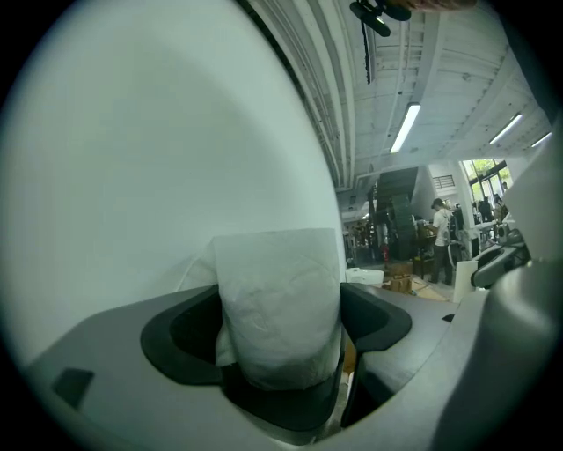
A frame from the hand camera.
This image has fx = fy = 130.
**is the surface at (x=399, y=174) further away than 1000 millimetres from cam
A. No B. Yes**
B

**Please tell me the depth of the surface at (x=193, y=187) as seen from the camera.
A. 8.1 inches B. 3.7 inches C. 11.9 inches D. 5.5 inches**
B

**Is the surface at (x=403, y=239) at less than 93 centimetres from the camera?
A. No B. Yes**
A

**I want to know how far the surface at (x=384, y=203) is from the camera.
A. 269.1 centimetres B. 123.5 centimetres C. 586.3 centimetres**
A

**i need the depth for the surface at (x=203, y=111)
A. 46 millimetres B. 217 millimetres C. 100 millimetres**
C

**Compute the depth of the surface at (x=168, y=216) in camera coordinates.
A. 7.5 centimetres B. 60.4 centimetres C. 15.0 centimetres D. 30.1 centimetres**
A

